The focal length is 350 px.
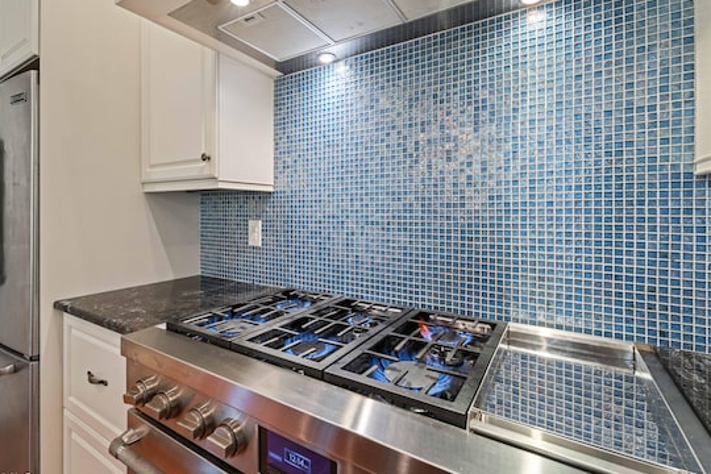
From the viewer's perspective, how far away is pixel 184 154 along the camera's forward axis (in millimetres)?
1415

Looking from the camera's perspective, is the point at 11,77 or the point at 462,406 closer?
the point at 462,406

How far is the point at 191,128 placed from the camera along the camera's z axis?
1387 millimetres

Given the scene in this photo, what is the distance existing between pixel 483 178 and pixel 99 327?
138 cm

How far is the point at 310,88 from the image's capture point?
1479 mm

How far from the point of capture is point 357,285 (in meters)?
1.41

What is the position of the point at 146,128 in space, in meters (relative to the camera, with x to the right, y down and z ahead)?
(-0.97, -0.50, 1.56)

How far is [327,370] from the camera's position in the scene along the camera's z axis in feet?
2.52

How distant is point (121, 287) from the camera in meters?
1.56

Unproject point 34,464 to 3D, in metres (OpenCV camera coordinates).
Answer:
(-1.25, 0.88, 1.33)

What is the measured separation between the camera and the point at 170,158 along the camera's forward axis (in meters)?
1.47

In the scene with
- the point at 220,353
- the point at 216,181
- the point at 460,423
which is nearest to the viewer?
the point at 460,423

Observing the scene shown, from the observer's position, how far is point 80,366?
126cm

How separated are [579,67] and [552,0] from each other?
22 centimetres

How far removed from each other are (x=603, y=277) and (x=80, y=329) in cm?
172

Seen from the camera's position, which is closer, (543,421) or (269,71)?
(543,421)

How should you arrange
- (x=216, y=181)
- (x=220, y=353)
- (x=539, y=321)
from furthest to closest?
(x=216, y=181) → (x=539, y=321) → (x=220, y=353)

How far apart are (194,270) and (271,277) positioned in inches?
22.1

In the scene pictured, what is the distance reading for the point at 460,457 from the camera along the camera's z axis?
0.55 meters

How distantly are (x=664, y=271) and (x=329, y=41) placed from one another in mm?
1206

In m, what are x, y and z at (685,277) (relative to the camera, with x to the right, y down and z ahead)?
(0.81, 0.10, 0.93)

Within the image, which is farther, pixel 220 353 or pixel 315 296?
pixel 315 296

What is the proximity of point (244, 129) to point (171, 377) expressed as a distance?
3.22ft
